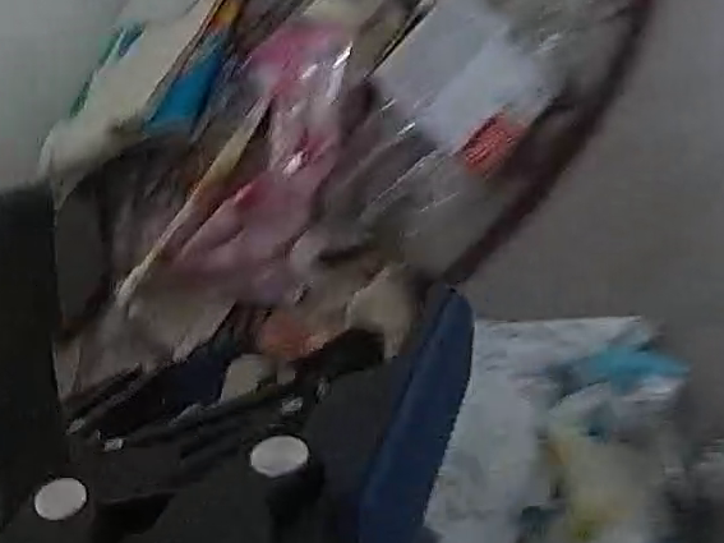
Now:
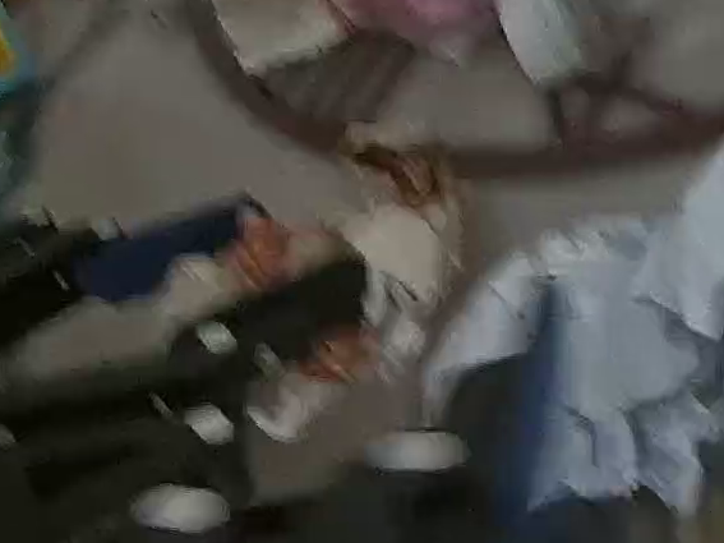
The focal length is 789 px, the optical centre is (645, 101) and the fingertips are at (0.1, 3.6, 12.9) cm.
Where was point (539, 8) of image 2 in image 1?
[315, 247]
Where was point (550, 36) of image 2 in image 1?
[324, 263]
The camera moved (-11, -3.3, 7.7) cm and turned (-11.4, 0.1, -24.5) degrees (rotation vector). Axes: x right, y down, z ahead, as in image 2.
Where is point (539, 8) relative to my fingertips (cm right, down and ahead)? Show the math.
Match in image 1: (315, 247)
Lens distortion: too large to triangulate
Estimated depth ≈ 22.9 cm
Right of the camera = (x - centre x) * depth / focal length = (539 - 645) * 22.9 / 789 = -3.1 cm
Down from the camera = (y - centre y) * depth / focal length = (8 - 101) * 22.9 / 789 = -2.7 cm
From the fingertips = (right, down, depth) - fingertips = (-3.1, -2.7, 22.9) - (0.1, 3.6, 12.9) = (-3.2, -6.3, 10.0) cm
If I closed now, would that point be between the fingertips? no
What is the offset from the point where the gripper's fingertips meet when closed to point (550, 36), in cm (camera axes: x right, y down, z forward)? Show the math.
Match in image 1: (324, 263)
Lens distortion: too large to triangulate
Estimated depth ≈ 22.9 cm
Right of the camera = (x - centre x) * depth / focal length = (550 - 645) * 22.9 / 789 = -2.8 cm
Down from the camera = (y - centre y) * depth / focal length = (36 - 101) * 22.9 / 789 = -1.9 cm
From the fingertips = (right, down, depth) - fingertips = (-2.8, -1.9, 22.9) - (0.1, 3.6, 12.9) = (-2.9, -5.5, 10.0) cm
If I closed now, would that point be between the fingertips? no
